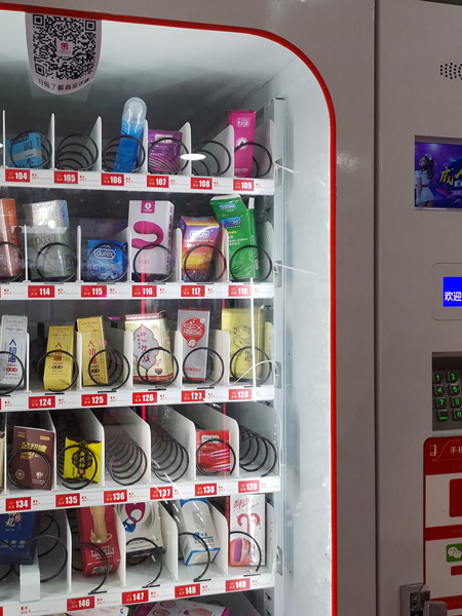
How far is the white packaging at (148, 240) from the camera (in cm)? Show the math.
Edges: (151, 200), (150, 281)
Physical span ≈ 14.0 cm
Span in the image = √((151 - 150)² + (281 - 200)²) = 81 px
Focal length ≈ 620 px
Distance from the camera = focal length × physical span / span in the image = 620 × 14.0 / 81 = 107.2 cm
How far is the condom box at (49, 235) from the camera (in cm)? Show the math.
Edges: (46, 201), (54, 281)
Physical span ≈ 13.4 cm
Span in the image = √((54 - 46)² + (281 - 201)²) = 80 px
Distance from the camera = focal length × physical span / span in the image = 620 × 13.4 / 80 = 103.8 cm
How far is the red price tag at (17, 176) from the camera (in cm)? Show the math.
Edges: (5, 174), (30, 175)
Physical span ≈ 4.1 cm
Span in the image = √((30 - 5)² + (175 - 174)²) = 25 px
Distance from the camera = focal length × physical span / span in the image = 620 × 4.1 / 25 = 101.7 cm
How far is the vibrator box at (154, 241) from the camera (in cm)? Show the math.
Edges: (151, 200), (149, 281)
Physical span ≈ 14.0 cm
Span in the image = √((151 - 149)² + (281 - 200)²) = 81 px
Distance from the camera = focal length × physical span / span in the image = 620 × 14.0 / 81 = 107.2 cm
